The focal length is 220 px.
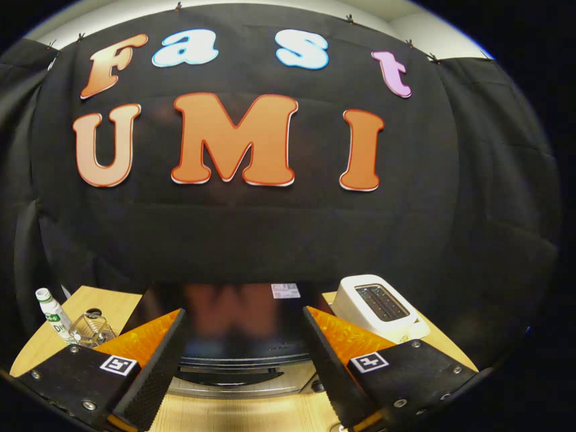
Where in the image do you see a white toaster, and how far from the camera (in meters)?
[376,307], 0.366 meters

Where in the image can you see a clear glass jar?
(92, 328)

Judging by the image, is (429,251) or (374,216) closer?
(374,216)

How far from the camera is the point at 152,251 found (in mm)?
585

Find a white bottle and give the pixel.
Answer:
(52, 314)

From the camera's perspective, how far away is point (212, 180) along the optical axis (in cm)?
56.1

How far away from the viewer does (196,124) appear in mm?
513

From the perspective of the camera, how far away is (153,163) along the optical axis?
0.513 metres

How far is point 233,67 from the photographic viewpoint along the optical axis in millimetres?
505

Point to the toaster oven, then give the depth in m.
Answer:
(236, 334), 0.234 m

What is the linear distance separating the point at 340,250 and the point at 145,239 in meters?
0.627

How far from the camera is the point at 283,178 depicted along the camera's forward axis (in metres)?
0.600

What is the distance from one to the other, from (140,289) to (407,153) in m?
1.130

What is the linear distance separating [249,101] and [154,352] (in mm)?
650

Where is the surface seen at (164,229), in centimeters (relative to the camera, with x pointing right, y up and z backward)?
(-36.1, -4.3, -57.1)

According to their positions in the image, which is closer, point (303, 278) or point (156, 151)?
point (156, 151)

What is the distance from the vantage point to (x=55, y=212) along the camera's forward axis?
0.471 meters

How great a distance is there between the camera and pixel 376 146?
2.152 feet

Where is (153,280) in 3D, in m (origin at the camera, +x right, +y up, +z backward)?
(-0.446, -0.255, -0.611)

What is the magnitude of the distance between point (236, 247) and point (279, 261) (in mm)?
144
